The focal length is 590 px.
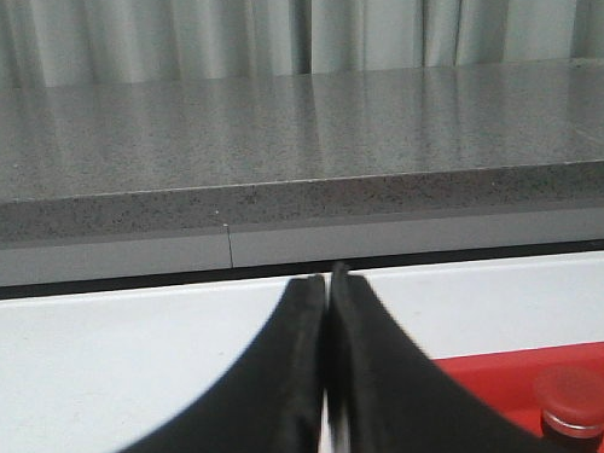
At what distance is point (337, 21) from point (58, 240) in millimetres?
658

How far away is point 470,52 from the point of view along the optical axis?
104.0 cm

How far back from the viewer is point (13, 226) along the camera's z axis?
1.809 ft

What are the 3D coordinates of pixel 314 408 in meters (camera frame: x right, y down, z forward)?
(0.002, 0.024, 0.081)

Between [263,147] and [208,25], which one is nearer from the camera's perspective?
[263,147]

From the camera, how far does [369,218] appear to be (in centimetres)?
56.6

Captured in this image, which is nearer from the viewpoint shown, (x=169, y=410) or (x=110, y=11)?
(x=169, y=410)

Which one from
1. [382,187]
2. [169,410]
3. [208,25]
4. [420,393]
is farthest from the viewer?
[208,25]

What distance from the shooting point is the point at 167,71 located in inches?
42.43

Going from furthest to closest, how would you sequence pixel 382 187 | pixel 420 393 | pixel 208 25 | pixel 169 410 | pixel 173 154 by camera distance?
pixel 208 25 > pixel 173 154 > pixel 382 187 > pixel 169 410 > pixel 420 393

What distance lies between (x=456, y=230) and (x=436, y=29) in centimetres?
56.6

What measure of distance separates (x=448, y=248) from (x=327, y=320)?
49.9 cm

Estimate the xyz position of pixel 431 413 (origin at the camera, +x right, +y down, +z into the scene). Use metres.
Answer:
(0.015, 0.022, 0.071)

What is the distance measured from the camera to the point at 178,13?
3.355ft

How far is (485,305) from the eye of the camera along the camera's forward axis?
514 mm

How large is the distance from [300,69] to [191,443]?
3.440ft

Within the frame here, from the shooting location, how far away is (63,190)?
0.559 m

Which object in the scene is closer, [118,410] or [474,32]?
[118,410]

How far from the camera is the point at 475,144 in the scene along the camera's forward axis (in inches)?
24.24

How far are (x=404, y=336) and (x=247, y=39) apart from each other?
3.395 feet

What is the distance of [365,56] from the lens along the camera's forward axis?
103.6 centimetres

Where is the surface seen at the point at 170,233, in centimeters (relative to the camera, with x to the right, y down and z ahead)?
(-12.2, 0.6, 56.3)

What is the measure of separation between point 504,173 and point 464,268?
10.0 centimetres
